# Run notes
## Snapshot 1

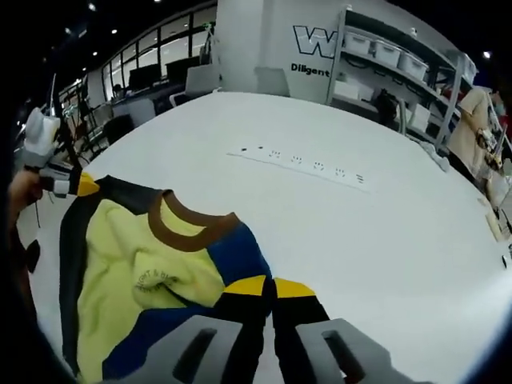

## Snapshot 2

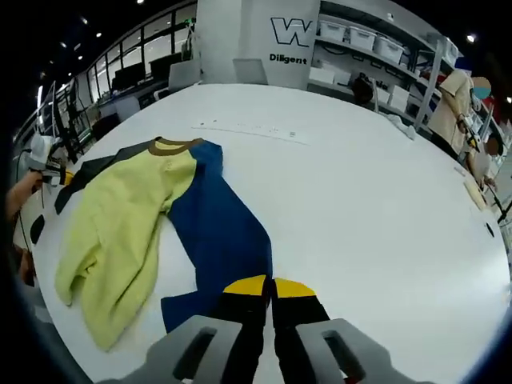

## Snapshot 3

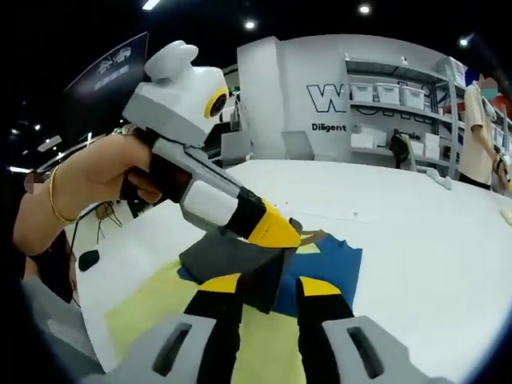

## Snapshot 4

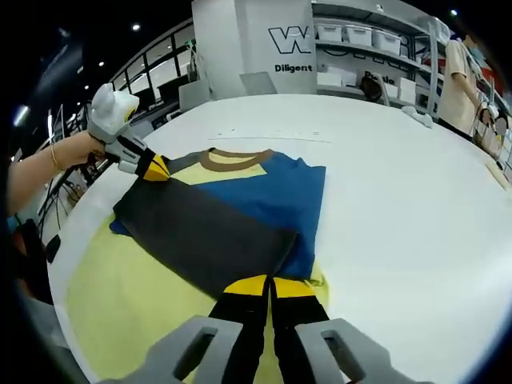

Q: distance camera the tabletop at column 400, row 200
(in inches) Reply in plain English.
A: I'd estimate 6.8 inches.
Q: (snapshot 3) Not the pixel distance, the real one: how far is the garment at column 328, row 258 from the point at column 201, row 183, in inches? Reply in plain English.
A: Best guess: 10.3 inches.
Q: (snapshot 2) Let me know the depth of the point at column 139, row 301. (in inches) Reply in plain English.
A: Roughly 4.7 inches.
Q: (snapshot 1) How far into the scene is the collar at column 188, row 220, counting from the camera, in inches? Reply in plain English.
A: I'd say 7.3 inches.
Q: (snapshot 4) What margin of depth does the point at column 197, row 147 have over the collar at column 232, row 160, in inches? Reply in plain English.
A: Roughly 3.0 inches.
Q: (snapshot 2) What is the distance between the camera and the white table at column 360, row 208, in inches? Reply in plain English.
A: It's roughly 9.0 inches from the lens.
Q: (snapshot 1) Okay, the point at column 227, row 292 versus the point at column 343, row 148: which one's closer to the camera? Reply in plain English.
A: The point at column 227, row 292, I think.
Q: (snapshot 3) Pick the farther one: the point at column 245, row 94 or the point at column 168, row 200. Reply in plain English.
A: The point at column 245, row 94 is farther.
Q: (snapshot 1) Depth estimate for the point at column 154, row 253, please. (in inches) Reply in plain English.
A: Estimated at 5.3 inches.
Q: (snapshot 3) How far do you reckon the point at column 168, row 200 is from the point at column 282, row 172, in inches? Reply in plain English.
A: Approximately 21.4 inches.
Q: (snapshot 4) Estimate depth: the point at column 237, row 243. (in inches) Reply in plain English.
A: 5.9 inches or so.
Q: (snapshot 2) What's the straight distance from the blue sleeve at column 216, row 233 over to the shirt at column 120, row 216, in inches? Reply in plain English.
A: They're about 6.6 inches apart.
